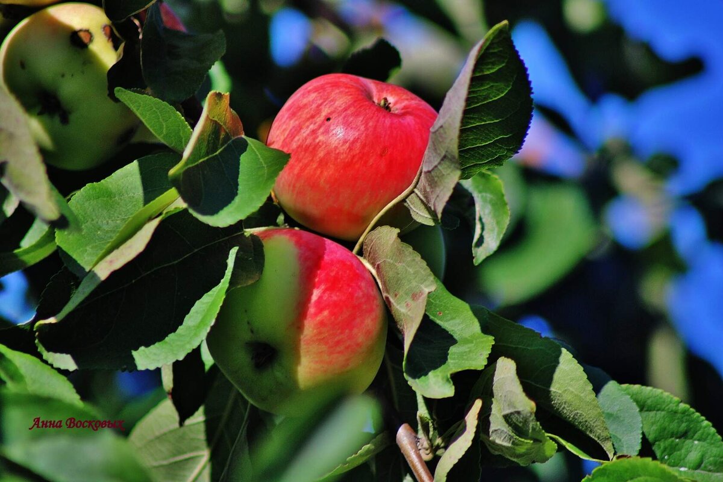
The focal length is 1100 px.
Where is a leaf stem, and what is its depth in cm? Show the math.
Location: (387, 208)
Opposite edges: (351, 251), (423, 165)
Size in pixels = sqrt((423 - 351)**2 + (251 - 165)**2) = 112 px
Physical size ~ 4.6 cm
Depth = focal length * physical size / size in pixels = 1100 * 4.6 / 112 = 45.2 cm
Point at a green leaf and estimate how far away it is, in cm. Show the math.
Location: (152, 300)
Opposite edges: (53, 363), (254, 237)
Size in pixels = sqrt((254 - 53)**2 + (363 - 237)**2) = 237 px
Physical size ~ 9.1 cm
Depth = focal length * physical size / size in pixels = 1100 * 9.1 / 237 = 42.2 cm
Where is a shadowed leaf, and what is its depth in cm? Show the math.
Location: (400, 278)
Opposite edges: (381, 226), (408, 349)
Size in pixels = sqrt((408 - 381)**2 + (349 - 226)**2) = 126 px
Physical size ~ 5.0 cm
Depth = focal length * physical size / size in pixels = 1100 * 5.0 / 126 = 43.7 cm
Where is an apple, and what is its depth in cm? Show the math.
Location: (300, 323)
Opposite edges: (244, 394), (354, 256)
Size in pixels = sqrt((354 - 244)**2 + (394 - 256)**2) = 176 px
Physical size ~ 7.0 cm
Depth = focal length * physical size / size in pixels = 1100 * 7.0 / 176 = 43.8 cm
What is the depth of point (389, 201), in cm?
46.9
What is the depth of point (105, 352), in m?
0.414
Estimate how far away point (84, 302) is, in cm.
41.2
